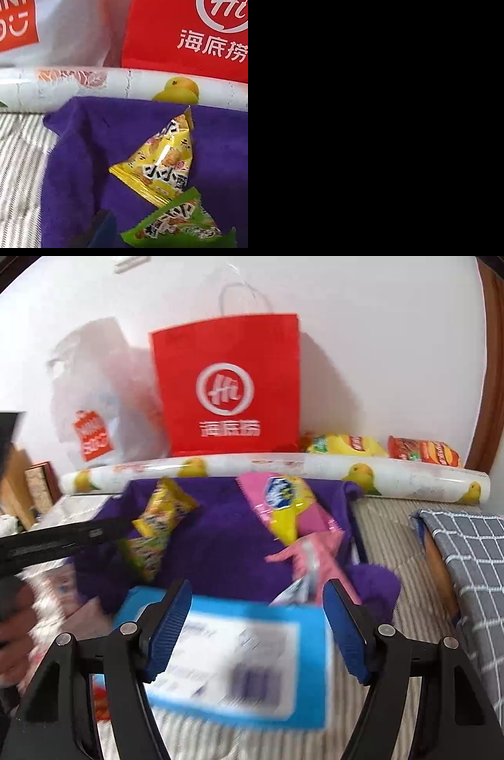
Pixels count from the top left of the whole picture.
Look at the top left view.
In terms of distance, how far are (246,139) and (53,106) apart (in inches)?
9.26

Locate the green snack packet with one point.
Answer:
[187, 240]

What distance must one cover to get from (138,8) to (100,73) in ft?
0.293

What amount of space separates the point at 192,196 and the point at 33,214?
137mm

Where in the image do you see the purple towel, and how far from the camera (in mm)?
(75, 176), 179 mm

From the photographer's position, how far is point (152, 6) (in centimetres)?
25.4

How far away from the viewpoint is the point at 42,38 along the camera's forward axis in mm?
246

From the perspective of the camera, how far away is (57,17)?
23.5 centimetres

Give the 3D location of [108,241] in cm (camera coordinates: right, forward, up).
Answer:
(-0.9, 9.9, -5.3)

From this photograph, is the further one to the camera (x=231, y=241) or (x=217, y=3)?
(x=217, y=3)

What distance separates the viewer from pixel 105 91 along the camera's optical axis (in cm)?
25.3

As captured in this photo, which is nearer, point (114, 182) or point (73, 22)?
point (114, 182)

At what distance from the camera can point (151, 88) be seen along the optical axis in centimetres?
25.7

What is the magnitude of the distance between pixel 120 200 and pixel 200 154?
0.108m

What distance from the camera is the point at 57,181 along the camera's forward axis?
0.167 m

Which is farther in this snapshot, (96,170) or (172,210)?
(96,170)

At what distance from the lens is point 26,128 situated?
0.265 metres

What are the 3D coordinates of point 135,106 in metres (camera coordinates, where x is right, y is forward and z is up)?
(0.012, 0.256, 0.019)

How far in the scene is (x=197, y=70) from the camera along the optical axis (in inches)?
12.03
